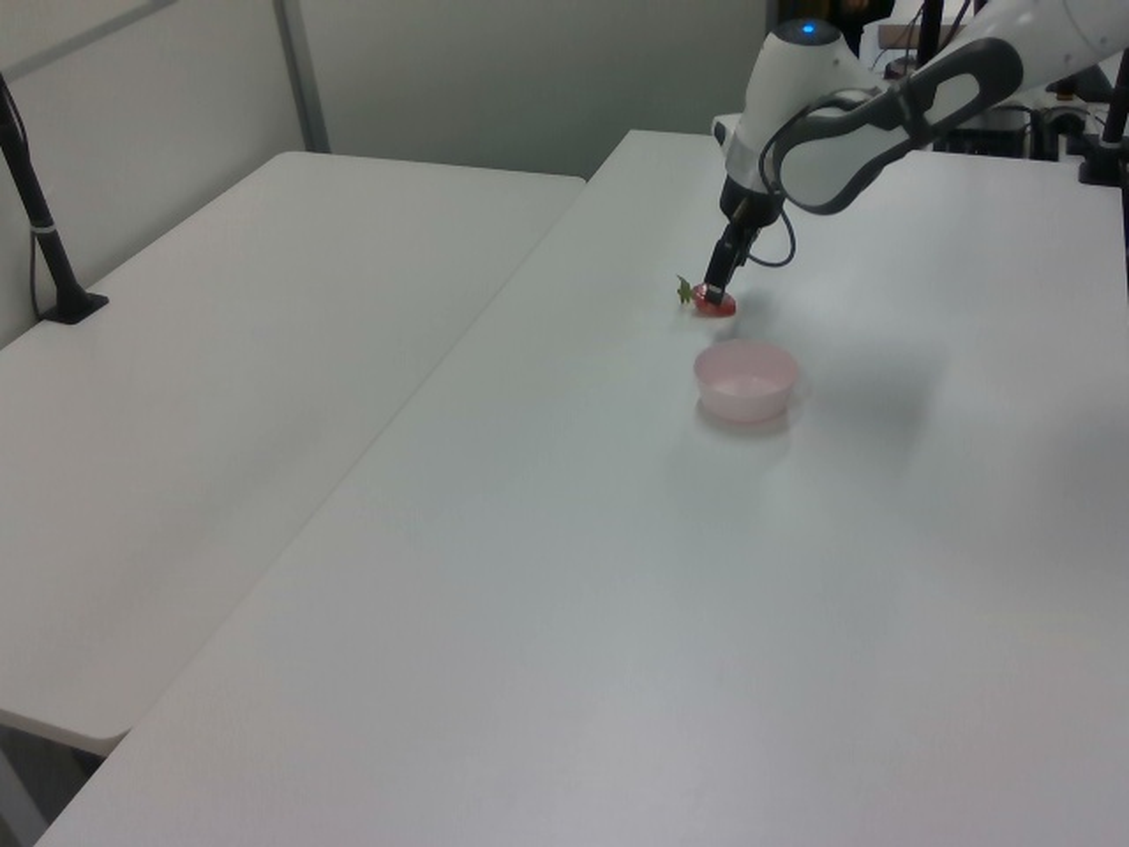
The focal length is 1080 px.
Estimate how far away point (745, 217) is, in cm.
126.2
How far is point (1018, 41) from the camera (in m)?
0.947
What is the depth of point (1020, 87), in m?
0.966
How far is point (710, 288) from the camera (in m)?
1.327
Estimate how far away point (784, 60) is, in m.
1.116
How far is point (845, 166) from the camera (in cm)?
105.5
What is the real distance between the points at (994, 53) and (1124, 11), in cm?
10.4
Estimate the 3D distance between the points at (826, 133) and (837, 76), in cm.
10.4
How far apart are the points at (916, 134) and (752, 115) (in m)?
0.216
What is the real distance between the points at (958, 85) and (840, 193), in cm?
15.1
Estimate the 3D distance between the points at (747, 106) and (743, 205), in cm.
11.8
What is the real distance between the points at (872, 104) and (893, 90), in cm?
2.3
